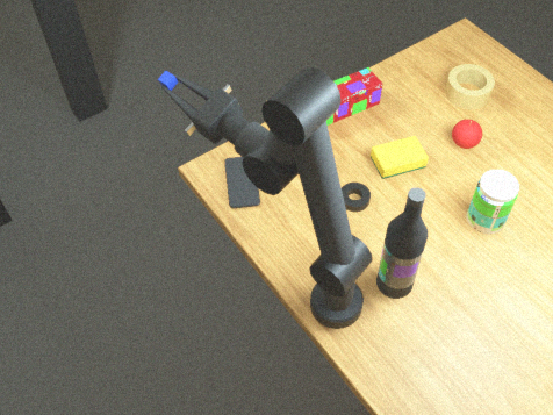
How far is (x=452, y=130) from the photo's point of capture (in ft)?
5.191

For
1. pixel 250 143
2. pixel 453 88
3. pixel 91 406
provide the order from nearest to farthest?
pixel 250 143
pixel 453 88
pixel 91 406

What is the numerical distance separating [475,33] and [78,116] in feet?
5.406

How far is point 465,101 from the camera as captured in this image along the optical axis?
5.426 feet

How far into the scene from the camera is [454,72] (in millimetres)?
1681

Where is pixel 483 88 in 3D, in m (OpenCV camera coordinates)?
(0.510, -0.291, 1.646)

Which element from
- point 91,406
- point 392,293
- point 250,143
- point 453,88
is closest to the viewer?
point 250,143

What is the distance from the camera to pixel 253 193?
4.977ft

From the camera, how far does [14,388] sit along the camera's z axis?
7.006ft

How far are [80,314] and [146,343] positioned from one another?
0.257m

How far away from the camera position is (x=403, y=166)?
1.532 meters

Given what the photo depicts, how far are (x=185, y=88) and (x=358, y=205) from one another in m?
1.618

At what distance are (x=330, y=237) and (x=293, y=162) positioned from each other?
0.514 feet

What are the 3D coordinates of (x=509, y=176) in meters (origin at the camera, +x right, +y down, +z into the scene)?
(0.481, -0.065, 1.382)

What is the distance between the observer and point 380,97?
5.467 feet

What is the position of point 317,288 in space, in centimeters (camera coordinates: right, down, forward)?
(8.2, 16.2, 134.2)

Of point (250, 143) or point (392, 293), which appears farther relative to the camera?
point (392, 293)

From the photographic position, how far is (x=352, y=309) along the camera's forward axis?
4.308ft

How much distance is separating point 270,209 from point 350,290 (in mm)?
323

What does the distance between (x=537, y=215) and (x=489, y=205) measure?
18.0cm

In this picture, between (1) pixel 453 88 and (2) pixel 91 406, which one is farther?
(2) pixel 91 406

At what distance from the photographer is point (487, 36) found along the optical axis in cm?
183.2
